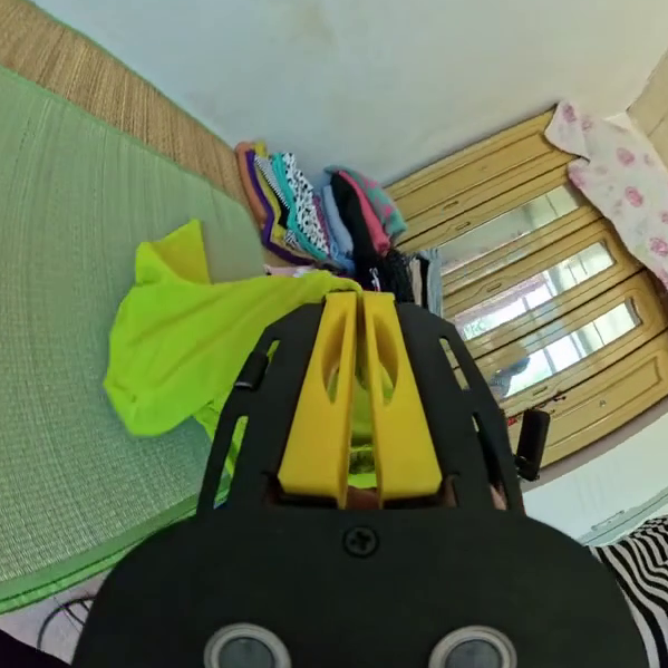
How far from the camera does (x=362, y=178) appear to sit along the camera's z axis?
1.335m

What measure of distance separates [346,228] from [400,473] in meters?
1.427

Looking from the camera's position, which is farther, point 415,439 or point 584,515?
point 584,515

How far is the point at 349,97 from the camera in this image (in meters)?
0.989

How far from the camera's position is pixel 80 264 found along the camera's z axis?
1.274 feet

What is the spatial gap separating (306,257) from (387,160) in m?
0.786

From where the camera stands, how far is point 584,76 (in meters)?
1.036

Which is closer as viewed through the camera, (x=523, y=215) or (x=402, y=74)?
(x=402, y=74)

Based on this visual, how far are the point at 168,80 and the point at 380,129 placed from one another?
3.099 ft

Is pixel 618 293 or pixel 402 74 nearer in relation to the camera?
pixel 402 74

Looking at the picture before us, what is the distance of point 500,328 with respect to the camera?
1.589 meters

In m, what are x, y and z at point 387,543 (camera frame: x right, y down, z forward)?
(0.009, 0.038, 0.050)

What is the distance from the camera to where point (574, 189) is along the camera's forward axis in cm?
131.7

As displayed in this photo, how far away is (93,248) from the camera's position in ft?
1.370

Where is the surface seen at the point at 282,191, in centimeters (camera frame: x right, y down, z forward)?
(-18.2, -48.4, 100.2)

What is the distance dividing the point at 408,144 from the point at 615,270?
1.372 m

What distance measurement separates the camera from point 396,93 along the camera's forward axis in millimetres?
1026

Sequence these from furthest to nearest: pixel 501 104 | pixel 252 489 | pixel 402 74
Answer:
pixel 501 104
pixel 402 74
pixel 252 489

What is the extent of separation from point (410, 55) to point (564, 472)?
7.280 ft

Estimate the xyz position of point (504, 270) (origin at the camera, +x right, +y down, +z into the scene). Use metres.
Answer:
(0.936, -0.339, 1.544)

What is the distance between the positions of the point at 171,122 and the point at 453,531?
1.043 metres

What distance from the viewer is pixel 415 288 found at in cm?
135.4

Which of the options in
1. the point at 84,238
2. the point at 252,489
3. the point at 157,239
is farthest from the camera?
the point at 157,239
